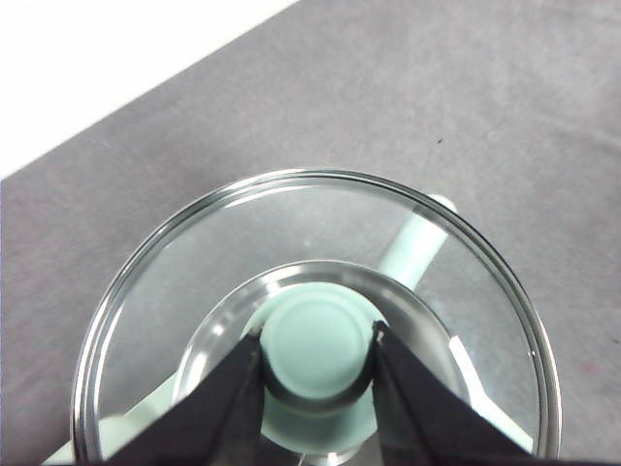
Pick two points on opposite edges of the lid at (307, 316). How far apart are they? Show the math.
Physical size ≈ 15.6 cm
Edge pixels: (94, 316), (537, 316)
Size in the image = 537 − 94 = 443 px
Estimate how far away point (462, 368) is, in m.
0.175
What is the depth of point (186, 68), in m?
0.544
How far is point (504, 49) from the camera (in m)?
0.554
